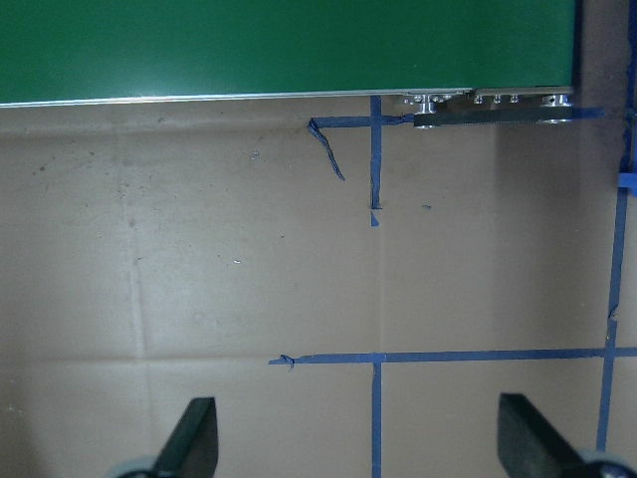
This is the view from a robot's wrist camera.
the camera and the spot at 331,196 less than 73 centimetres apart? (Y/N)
Y

